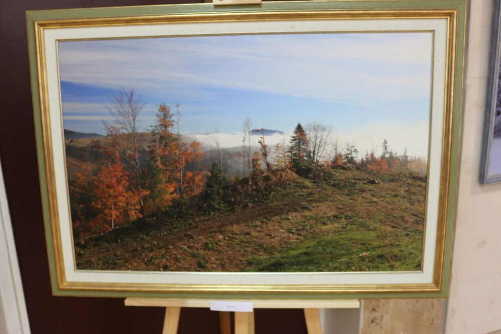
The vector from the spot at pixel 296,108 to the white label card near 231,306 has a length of 505 mm.
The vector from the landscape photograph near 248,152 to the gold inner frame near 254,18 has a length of 311 mm.
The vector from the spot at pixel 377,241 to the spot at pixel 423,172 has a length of 199 mm.
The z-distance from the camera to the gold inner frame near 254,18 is 1080 mm.
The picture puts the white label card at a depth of 1160 mm.
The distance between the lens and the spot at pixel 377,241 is 1150 mm.
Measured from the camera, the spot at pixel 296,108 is 1119 mm away.
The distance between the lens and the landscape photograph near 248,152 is 1141 mm.
